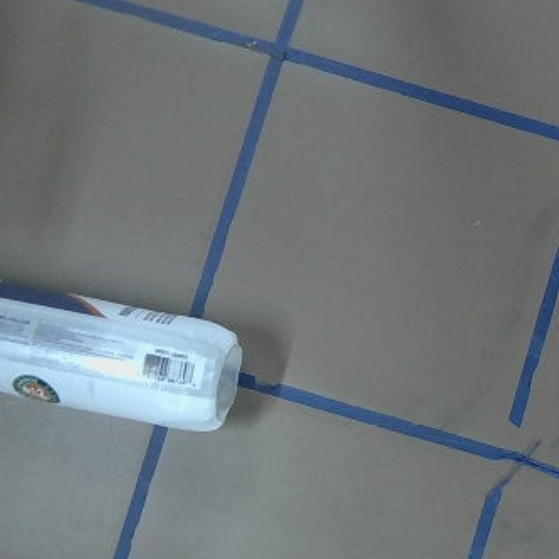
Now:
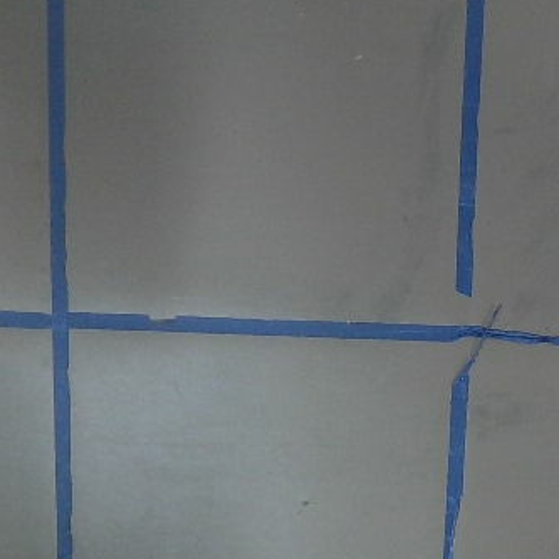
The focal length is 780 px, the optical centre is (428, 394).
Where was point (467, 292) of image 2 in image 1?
[517, 424]
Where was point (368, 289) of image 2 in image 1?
[438, 401]
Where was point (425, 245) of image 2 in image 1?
[492, 378]
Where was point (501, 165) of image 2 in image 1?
out of view
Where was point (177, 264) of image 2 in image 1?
[289, 342]
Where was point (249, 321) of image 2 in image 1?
[334, 402]
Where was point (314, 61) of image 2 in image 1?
[442, 217]
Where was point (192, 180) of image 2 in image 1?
[321, 281]
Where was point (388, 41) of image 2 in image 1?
[503, 217]
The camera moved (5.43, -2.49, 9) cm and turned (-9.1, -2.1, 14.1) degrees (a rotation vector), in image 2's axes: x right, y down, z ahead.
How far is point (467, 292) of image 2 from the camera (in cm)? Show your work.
In image 1: (517, 424)
Lens distortion: small
Without the rotation = (517, 424) rotated by (9.1, 2.1, -14.1) degrees = (536, 274)
Shift in x = 536 - 467 = 69 px
Pixels from centre = 536 - 428 = 108 px
Depth = (focal length * move right - pixels from centre * move ahead) / shift = (780 * 5.43 - 108 * 9) / 69 = (4235.4 - 972) / 69 = 3263.4 / 69 = 47.3 cm
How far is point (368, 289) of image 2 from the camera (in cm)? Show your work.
In image 1: (438, 401)
Lens distortion: small
Without the rotation = (438, 401) rotated by (9.1, 2.1, -14.1) degrees = (453, 271)
Shift in x = 453 - 368 = 85 px
Pixels from centre = 453 - 428 = 25 px
Depth = (focal length * move right - pixels from centre * move ahead) / shift = (780 * 5.43 - 25 * 9) / 85 = (4235.4 - 225) / 85 = 4010.4 / 85 = 47.2 cm
